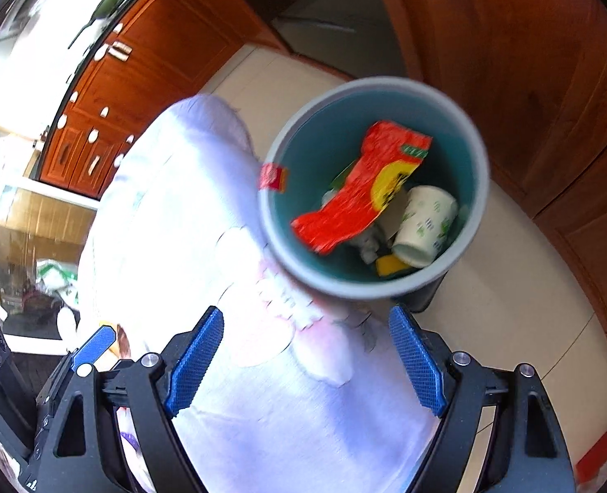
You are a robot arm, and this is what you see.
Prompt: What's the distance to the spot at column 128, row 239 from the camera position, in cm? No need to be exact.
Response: 31 centimeters

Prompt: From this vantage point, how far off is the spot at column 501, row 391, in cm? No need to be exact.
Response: 5 centimeters

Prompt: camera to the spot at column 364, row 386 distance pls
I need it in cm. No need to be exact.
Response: 20 centimeters

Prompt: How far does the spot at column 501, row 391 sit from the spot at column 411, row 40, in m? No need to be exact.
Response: 0.44 meters

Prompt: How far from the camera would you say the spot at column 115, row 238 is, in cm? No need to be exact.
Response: 34 centimeters

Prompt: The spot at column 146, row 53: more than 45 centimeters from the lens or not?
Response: Yes

